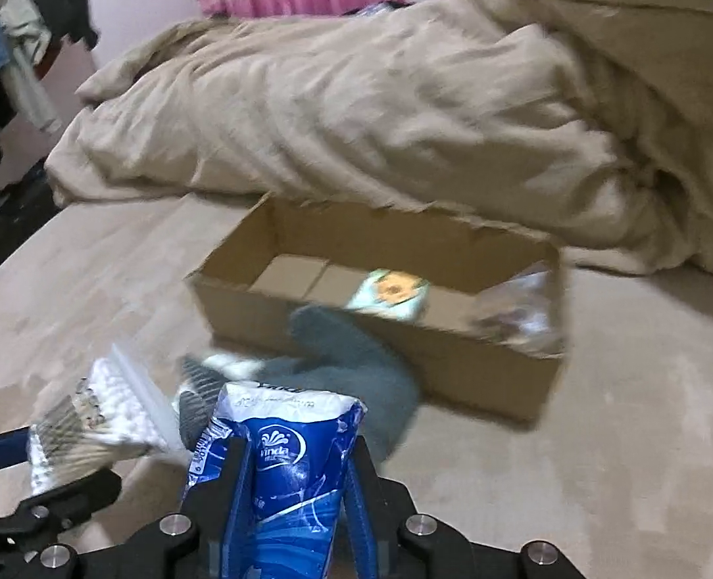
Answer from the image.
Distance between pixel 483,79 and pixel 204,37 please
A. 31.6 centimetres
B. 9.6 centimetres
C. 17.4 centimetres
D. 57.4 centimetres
D.
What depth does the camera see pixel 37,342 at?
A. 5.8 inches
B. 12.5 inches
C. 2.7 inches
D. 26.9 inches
B.
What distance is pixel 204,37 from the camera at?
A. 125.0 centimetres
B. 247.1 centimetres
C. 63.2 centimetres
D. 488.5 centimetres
C.
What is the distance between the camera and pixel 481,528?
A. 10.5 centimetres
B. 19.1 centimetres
B.
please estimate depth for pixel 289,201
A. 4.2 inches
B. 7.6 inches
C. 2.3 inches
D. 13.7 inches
D.
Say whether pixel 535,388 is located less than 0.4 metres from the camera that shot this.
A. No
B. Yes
B.
